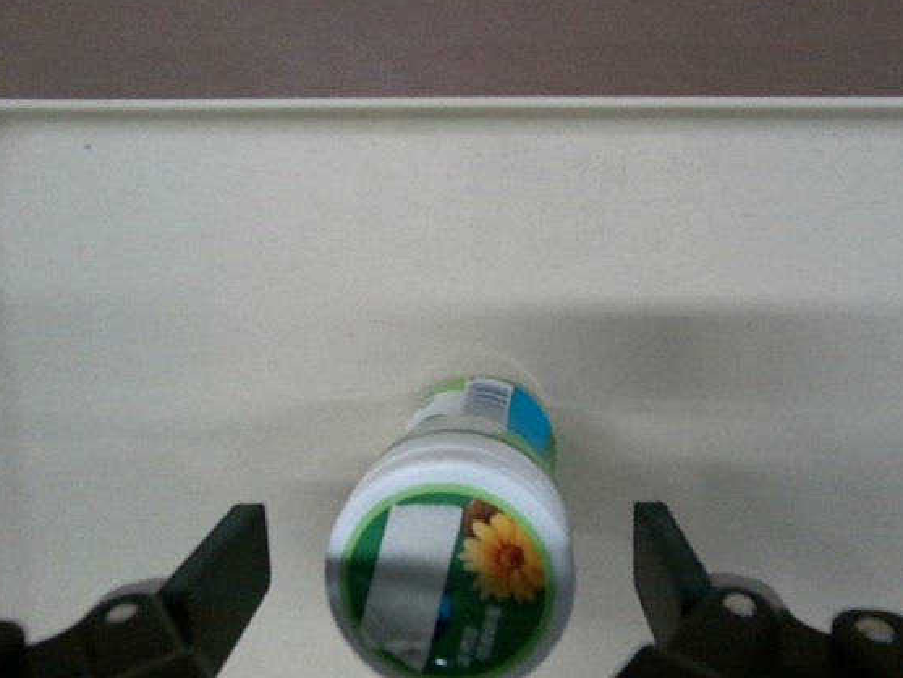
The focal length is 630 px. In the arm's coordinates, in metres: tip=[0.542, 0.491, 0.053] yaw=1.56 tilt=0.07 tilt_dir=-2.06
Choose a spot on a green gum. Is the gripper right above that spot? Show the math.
Green gum: at (453, 544)
Where the gripper would land: (453, 507)
Error right in the picture ≈ 0.003 m
Error up in the picture ≈ 0.002 m
Picture right, in the arm's axes = (cos(yaw), sin(yaw)) = (cos(1.56), sin(1.56)) = (0.011, 1.000)
Picture up, in the arm's axes = (-sin(yaw), cos(yaw)) = (-1.000, 0.011)
Move = error right * picture right + error up * picture up = 0.003 * (0.011, 1.000) + 0.002 * (-1.000, 0.011) = (-0.002, 0.003) m
Goal = tip + move = (0.542, 0.491) + (-0.002, 0.003) = (0.540, 0.494) m
Distance to move = sqrt((-0.002)^2 + 0.003^2) = 0.004 m
Lined up (within 0.02 m)? 0.004 < 0.02, so yes
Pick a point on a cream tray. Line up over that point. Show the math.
Cream tray: at (212, 261)
Where the gripper would land: (453, 507)
Error right in the picture ≈ -0.090 m
Error up in the picture ≈ 0.060 m
Picture right, in the arm's axes = (cos(yaw), sin(yaw)) = (cos(1.56), sin(1.56)) = (0.011, 1.000)
Picture up, in the arm's axes = (-sin(yaw), cos(yaw)) = (-1.000, 0.011)
Move = error right * picture right + error up * picture up = -0.090 * (0.011, 1.000) + 0.060 * (-1.000, 0.011) = (-0.061, -0.089) m
Goal = tip + move = (0.542, 0.491) + (-0.061, -0.089) = (0.481, 0.402) m
Distance to move = sqrt((-0.061)^2 + (-0.089)^2) = 0.108 m
Already lined up (within 0.02 m)? 0.108 >= 0.02, so no
